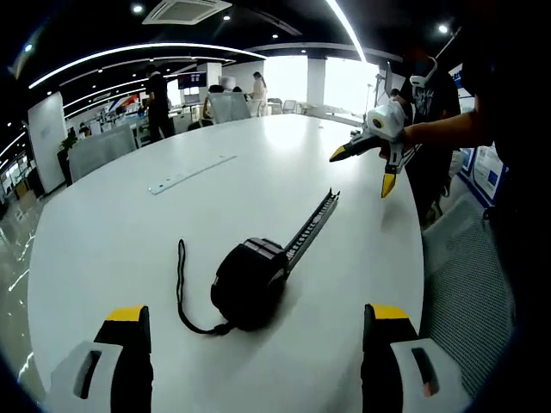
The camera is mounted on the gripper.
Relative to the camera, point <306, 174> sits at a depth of 47.2 cm.
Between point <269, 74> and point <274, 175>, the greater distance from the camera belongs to point <269, 74>.
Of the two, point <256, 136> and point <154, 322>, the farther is point <256, 136>.
